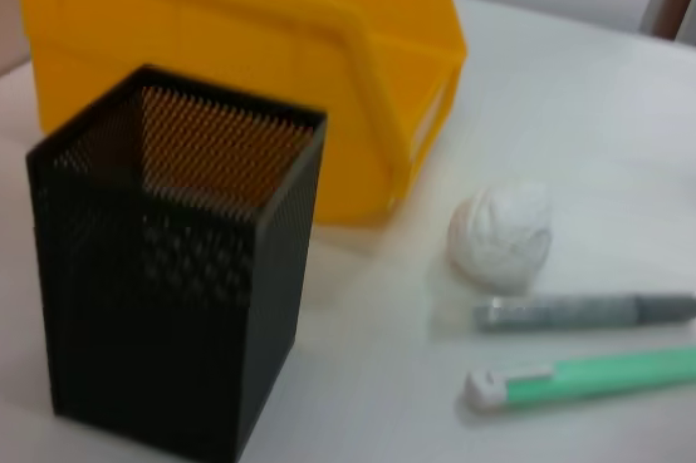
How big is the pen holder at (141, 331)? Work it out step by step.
True span ≈ 12.7 cm
Edge pixels: (112, 430), (204, 84)
Span in pixels = √((204 − 112)² + (430 − 84)²) = 358 px
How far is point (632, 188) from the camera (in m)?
0.468
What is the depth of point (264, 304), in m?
0.244
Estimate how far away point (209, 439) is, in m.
0.262
